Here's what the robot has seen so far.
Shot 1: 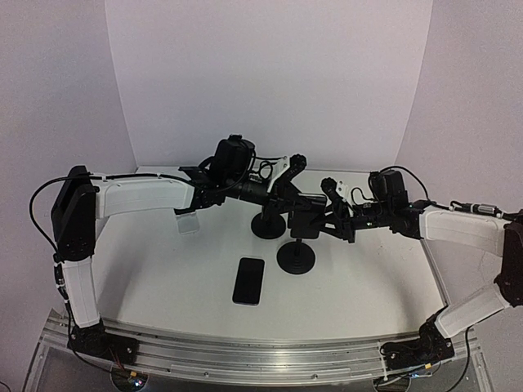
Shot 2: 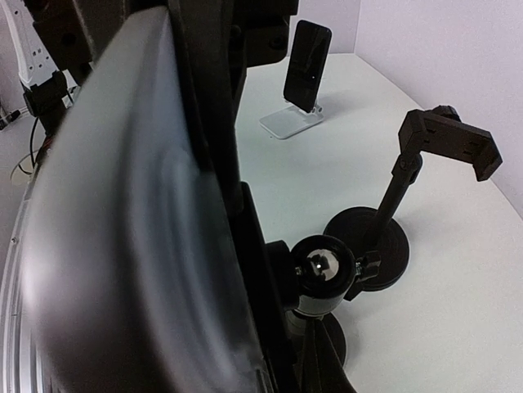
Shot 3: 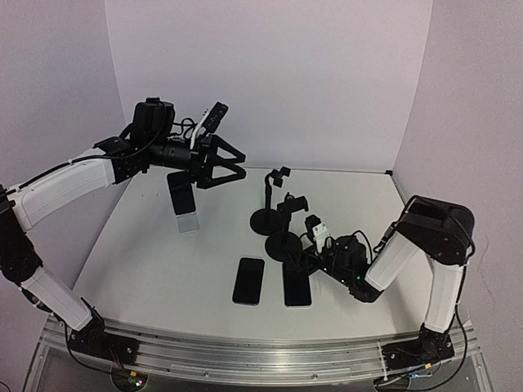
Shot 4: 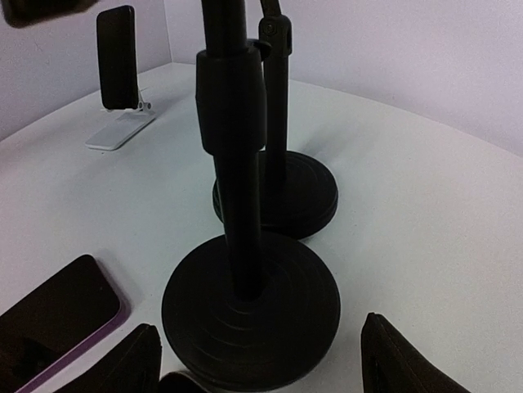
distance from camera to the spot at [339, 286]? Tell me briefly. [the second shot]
Looks like 10 cm.
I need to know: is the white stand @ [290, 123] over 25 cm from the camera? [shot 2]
Yes
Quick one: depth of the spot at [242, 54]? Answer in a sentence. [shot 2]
The spot at [242, 54] sits about 9 cm away.
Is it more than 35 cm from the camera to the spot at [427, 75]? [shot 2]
Yes
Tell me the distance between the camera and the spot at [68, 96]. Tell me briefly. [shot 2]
Around 48 cm.
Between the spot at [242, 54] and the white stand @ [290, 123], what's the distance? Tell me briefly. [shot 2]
Estimated: 41 cm.
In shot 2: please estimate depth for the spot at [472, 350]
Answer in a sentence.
I'd estimate 22 cm.
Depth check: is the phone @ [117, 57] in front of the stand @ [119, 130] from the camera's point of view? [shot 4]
Yes
